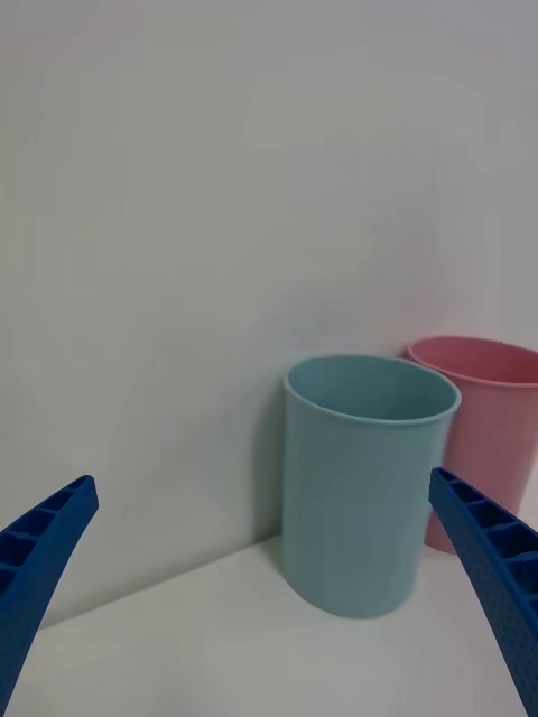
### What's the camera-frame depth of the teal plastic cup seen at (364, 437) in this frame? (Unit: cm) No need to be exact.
About 36 cm.

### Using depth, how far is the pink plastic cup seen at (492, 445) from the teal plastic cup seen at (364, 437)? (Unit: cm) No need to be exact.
About 19 cm.

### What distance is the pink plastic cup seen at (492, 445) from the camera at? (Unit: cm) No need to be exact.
About 46 cm.

